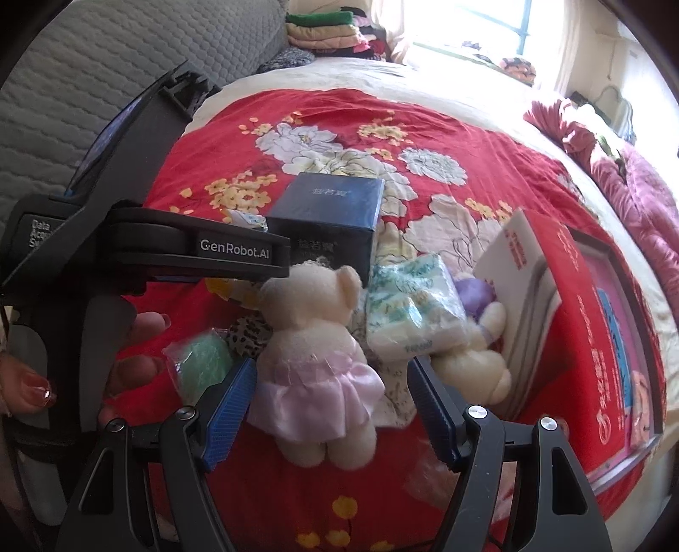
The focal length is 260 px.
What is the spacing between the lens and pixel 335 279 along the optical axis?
0.426 ft

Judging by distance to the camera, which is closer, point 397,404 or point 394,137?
point 397,404

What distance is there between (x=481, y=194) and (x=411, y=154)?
126mm

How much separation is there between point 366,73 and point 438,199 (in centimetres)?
96.2

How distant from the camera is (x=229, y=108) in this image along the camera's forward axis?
16.77 inches

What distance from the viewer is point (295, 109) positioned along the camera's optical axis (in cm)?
44.0

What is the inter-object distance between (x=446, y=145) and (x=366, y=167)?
0.204 metres

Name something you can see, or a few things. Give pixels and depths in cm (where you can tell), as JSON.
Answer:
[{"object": "grey headboard", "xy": [106, 63]}, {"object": "pink skirt", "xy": [315, 396], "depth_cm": 10.4}, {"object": "tissue pack", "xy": [411, 310], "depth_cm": 13.8}, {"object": "red gift box", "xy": [594, 339]}, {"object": "pink quilt", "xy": [645, 212]}]

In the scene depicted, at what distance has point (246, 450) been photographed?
13.6cm

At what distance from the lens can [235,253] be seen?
9.9cm

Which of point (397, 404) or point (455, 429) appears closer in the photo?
point (455, 429)

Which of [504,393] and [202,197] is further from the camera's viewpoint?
[202,197]

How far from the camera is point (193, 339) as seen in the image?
0.145 meters

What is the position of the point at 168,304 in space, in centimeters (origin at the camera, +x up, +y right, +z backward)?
(-1.2, -14.0, -18.9)

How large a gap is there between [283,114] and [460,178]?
0.353 m

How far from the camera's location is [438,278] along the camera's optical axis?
0.507 feet

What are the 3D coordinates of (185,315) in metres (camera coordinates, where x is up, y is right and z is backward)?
(-0.020, -0.120, -0.187)

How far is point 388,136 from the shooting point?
0.388 meters
